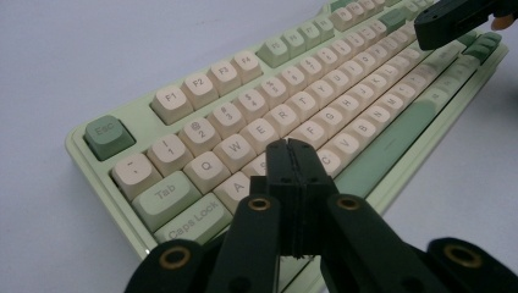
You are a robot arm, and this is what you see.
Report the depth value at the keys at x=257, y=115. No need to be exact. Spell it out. sixteen centimetres
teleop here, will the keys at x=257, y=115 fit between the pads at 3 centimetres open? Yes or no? yes
